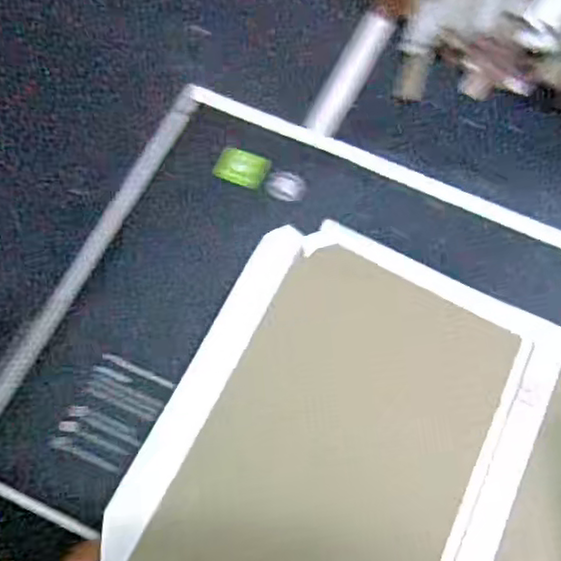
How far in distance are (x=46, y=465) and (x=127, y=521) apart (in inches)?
3.08

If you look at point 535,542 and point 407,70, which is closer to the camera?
point 535,542

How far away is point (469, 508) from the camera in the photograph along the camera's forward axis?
368 millimetres

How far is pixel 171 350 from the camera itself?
0.425 metres

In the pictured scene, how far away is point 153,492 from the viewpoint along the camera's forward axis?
0.352 meters

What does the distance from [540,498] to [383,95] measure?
0.282 metres

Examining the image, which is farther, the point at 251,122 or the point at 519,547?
the point at 251,122

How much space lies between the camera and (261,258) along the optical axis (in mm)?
399

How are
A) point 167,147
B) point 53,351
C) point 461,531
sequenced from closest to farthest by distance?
1. point 461,531
2. point 53,351
3. point 167,147

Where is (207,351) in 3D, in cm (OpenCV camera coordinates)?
(-3.9, 3.9, 38.1)

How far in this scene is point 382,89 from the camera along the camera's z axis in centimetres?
47.5

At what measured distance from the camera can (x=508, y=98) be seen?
1.487ft

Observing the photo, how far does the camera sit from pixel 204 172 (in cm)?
45.9

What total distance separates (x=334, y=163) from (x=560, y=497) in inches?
9.74

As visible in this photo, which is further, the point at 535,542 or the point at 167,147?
the point at 167,147

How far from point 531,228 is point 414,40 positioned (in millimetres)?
156

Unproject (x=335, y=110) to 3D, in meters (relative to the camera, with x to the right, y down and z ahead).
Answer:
(0.039, -0.117, 0.474)

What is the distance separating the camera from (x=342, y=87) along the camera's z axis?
476 mm

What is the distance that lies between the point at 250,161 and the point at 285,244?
0.244 ft

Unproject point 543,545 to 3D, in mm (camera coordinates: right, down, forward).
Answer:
(145, 147, 363)

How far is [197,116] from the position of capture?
1.548ft

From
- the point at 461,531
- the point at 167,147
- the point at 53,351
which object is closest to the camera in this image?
the point at 461,531

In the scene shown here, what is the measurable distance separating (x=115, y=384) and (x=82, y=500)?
0.066m
